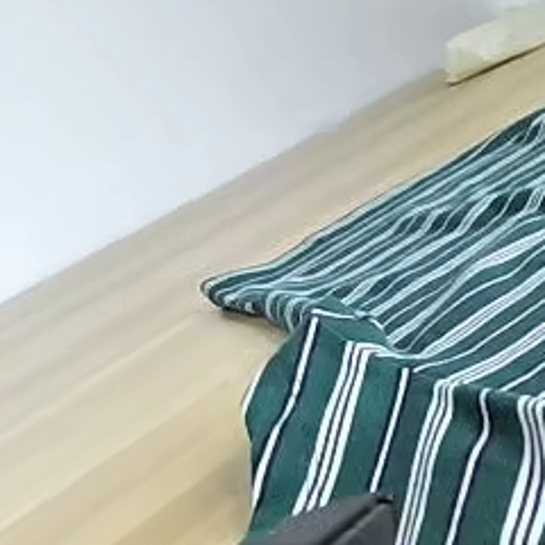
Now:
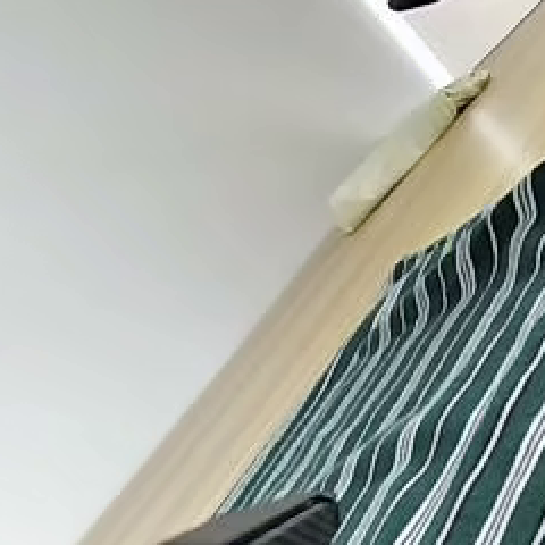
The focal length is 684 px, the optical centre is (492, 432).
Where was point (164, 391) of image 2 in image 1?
[223, 153]
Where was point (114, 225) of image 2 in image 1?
out of view
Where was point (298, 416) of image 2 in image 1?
[395, 210]
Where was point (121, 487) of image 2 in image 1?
[154, 222]
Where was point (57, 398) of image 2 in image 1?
[128, 111]
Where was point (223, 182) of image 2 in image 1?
out of view
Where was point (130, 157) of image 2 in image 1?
out of view
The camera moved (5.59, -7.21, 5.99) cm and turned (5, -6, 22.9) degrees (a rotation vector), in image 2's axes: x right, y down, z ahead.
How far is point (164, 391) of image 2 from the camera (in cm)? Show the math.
Same point in image 1: (223, 153)
Lens distortion: small
Corrected for the turn = (223, 153) rotated by (-5, 6, -22.9) degrees = (237, 332)
Disparity in x = 237 - 164 = 73 px
Pixels from centre = 237 - 492 = -255 px
Depth = (focal length * move right - pixels from centre * move ahead) / disparity = (684 * 5.59 - (-255) * 5.99) / 73 = (3823.56 - (-1527.45)) / 73 = 5351.01 / 73 = 73.3 cm
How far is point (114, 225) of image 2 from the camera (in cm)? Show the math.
Same point in image 1: out of view, so can't triangulate
Depth by eye: about 71.5 cm
